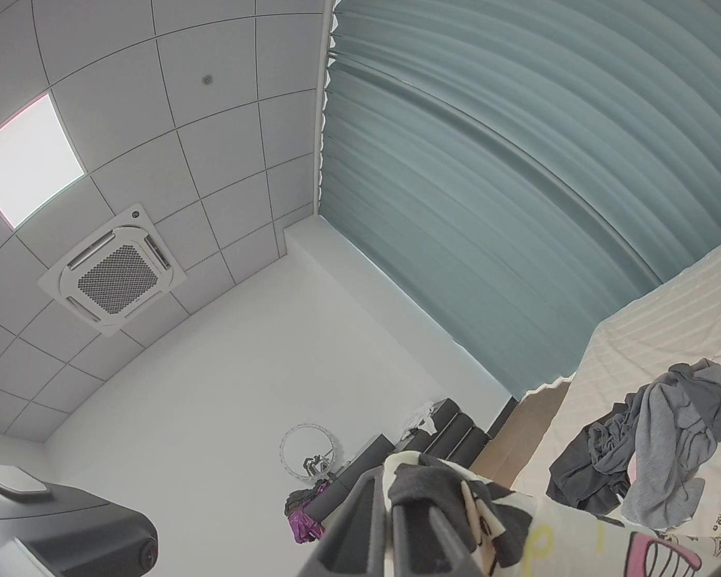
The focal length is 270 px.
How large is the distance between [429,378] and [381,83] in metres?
2.303

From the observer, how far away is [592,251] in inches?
44.02

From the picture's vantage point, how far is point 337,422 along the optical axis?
2233 millimetres

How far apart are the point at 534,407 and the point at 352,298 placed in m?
1.881

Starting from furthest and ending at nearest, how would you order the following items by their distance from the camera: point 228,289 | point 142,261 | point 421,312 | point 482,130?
point 228,289
point 421,312
point 142,261
point 482,130

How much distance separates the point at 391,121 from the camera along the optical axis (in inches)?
68.01

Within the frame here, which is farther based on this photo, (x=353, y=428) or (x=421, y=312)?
(x=421, y=312)

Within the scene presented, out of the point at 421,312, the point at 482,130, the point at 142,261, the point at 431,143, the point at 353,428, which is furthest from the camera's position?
the point at 421,312

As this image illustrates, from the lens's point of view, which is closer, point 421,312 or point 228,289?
point 421,312

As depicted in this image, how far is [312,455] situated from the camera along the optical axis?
2060mm

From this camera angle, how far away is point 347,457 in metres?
2.076

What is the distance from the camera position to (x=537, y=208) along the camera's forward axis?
1.275 m

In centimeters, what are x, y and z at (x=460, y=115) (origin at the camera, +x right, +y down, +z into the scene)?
(53.7, -98.6, 133.8)

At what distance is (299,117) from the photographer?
2083mm

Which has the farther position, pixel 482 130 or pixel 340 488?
pixel 340 488

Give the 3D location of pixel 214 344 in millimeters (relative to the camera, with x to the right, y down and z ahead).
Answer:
(-1495, 534, 2531)

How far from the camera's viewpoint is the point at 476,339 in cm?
218.4

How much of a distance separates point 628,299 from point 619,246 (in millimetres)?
311

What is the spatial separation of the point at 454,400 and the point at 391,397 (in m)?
0.601

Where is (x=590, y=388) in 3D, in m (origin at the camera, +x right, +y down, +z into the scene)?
(0.827, 0.331, 0.720)

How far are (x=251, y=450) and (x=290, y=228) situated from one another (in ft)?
7.495

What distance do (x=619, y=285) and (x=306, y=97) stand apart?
99.16 inches

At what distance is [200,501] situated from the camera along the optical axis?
5.584 feet
